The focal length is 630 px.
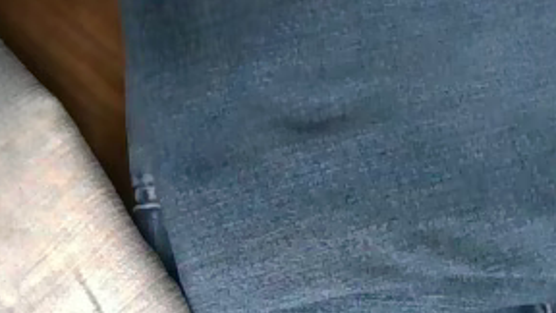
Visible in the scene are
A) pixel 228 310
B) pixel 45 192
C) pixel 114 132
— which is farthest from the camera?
pixel 114 132

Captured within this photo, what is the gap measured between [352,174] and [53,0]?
0.171 meters

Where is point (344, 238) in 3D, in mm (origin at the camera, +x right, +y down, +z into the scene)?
(22, 27, 207)

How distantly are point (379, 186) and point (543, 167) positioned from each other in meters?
0.059

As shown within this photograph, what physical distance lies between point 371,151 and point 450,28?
2.21 inches

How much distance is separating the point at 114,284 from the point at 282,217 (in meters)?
0.065

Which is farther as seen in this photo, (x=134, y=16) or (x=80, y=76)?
(x=80, y=76)

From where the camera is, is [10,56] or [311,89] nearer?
[311,89]

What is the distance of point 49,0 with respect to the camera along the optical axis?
0.293 meters

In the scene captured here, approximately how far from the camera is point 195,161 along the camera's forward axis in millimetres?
218

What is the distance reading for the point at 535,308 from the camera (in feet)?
0.781

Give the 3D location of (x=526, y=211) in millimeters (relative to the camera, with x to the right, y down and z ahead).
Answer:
(84, 19, 217)

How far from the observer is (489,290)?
214mm

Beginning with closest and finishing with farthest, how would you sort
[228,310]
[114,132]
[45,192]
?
[228,310] → [45,192] → [114,132]

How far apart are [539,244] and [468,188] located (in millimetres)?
30

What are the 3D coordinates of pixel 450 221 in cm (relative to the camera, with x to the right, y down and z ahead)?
(5.7, 2.2, 21.2)

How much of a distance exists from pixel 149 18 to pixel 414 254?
126mm

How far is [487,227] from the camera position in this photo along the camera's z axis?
8.40 inches

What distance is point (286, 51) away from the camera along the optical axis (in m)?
0.228

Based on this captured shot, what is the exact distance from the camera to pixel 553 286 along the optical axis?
219mm

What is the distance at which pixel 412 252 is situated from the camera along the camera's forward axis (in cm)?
20.7

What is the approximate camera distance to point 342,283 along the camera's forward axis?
0.202 meters
